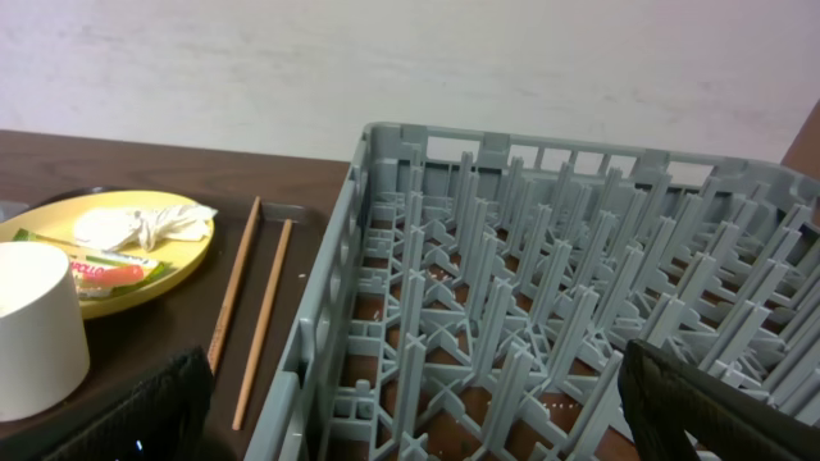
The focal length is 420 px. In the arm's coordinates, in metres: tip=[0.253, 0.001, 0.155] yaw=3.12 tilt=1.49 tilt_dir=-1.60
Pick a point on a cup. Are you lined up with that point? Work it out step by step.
Cup: pixel (44, 347)
Where the gripper would land if it went straight down: below the picture
Gap right in the picture ~ -0.195 m
Gap up in the picture ~ 0.101 m
Picture right, in the arm's axes = (cos(yaw), sin(yaw)) = (cos(3.12), sin(3.12)) = (-1.000, 0.022)
Picture up, in the arm's axes = (-sin(yaw), cos(yaw)) = (-0.022, -1.000)
Move = gap right * picture right + gap up * picture up = -0.195 * (-1.000, 0.022) + 0.101 * (-0.022, -1.000) = (0.193, -0.105) m
Goal = tip + move = (0.253, 0.001) + (0.193, -0.105) = (0.446, -0.104) m
Length of the move = sqrt(0.193**2 + (-0.105)**2) = 0.220 m
Lined up (within 0.02 m)? 0.220 >= 0.02, so no
